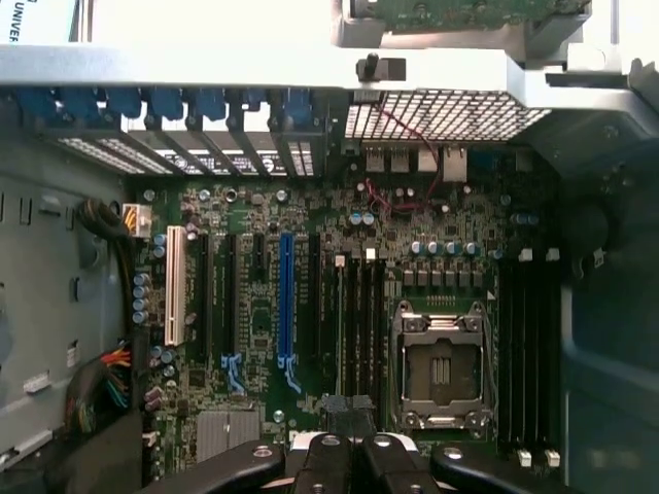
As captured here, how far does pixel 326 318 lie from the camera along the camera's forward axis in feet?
1.014

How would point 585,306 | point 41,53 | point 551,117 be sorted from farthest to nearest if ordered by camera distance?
point 585,306 > point 551,117 > point 41,53

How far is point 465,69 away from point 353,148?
0.425ft

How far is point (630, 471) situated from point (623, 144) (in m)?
0.193

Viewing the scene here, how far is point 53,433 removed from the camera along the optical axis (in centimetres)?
22.6

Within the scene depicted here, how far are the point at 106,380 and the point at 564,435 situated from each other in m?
0.329

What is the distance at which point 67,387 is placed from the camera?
0.791 ft

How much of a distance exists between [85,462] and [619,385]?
0.316m

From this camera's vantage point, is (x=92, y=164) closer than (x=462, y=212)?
Yes

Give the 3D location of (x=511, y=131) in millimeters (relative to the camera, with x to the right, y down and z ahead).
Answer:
(118, -78, 260)

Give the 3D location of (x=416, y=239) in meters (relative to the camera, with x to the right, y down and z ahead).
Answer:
(0.068, -0.010, 0.312)

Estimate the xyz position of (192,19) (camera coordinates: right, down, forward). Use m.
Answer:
(-0.110, -0.187, 0.322)

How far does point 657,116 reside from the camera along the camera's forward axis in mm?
181

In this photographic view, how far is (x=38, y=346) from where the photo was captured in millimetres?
217

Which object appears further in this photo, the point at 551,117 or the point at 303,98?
the point at 551,117

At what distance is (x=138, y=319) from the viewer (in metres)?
0.299

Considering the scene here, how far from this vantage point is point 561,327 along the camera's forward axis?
311 millimetres

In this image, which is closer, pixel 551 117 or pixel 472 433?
pixel 551 117

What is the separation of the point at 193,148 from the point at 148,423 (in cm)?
20.5

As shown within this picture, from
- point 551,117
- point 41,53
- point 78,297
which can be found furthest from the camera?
point 78,297

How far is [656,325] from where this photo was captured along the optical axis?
22.7cm

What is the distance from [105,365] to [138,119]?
158 millimetres

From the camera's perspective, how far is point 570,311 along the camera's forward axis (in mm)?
305
